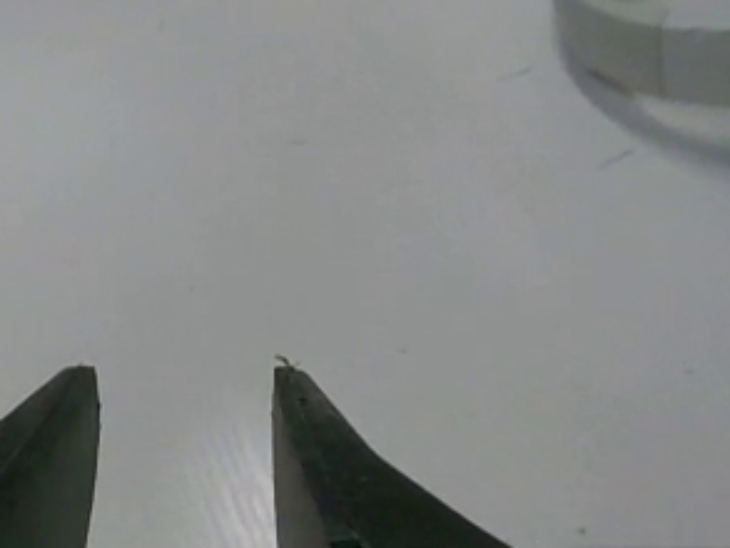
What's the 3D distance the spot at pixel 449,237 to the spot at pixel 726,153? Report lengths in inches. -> I'd say 4.5 in.
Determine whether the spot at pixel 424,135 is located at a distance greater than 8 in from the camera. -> yes
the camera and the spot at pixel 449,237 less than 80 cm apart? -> yes
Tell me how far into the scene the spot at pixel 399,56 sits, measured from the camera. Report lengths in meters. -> That's 0.462 m.
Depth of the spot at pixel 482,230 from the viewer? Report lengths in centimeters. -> I'd estimate 39.5 cm.
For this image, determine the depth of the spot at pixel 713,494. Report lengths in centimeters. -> Somewhere near 32.3 cm.
